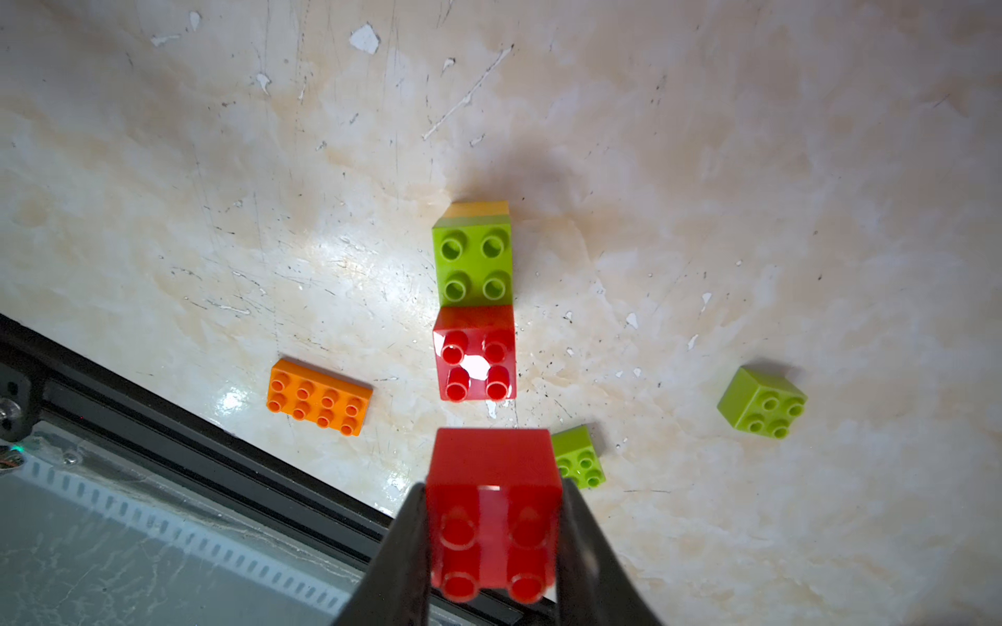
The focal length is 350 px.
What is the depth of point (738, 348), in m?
0.220
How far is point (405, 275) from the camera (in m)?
0.208
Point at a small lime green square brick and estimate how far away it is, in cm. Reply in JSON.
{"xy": [760, 405], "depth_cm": 20.8}
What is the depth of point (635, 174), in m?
0.184
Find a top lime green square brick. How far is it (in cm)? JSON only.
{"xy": [471, 233], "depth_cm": 14.1}
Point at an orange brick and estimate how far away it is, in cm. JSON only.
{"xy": [308, 394], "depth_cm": 22.3}
